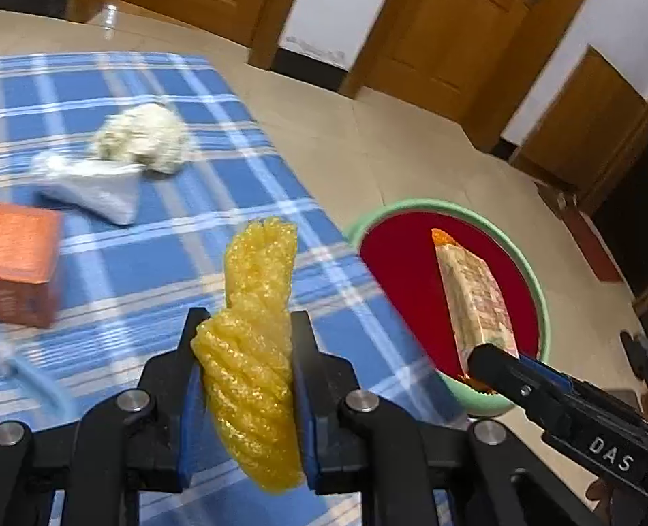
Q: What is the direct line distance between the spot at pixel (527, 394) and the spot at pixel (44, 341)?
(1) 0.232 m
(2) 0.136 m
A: (1)
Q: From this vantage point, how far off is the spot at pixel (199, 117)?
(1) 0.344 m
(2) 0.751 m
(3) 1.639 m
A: (1)
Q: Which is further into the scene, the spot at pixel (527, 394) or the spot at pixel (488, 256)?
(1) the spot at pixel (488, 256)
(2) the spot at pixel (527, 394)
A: (1)
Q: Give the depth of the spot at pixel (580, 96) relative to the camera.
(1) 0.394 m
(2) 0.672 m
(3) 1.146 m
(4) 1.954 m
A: (4)
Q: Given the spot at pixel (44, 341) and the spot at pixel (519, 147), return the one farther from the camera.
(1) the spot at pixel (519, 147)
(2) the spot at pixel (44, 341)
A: (1)
